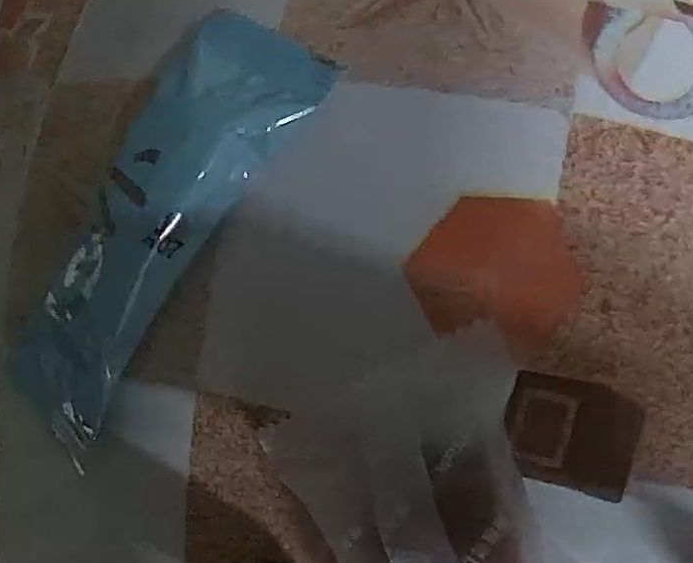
**Question:** what is distance of point (438, 39) to the camera
Use mm. No need to be exact. Leave out the unit.
**Answer:** 90

**Question:** How far is point (352, 168) from where the picture was taken (mm)? No need to be exact. Leave out the unit.
**Answer:** 91

**Question:** How far is point (566, 207) to point (344, 396) (mm)? No need to be exact. Leave out the unit.
**Answer:** 42

**Question:** depth from camera for point (528, 548)
Use mm. No need to be exact. Leave out the unit.
**Answer:** 80

**Question:** In three-dimensional space, how far apart are point (341, 68) and point (438, 39) (mm)? No need to be exact. Leave out the unit.
**Answer:** 15

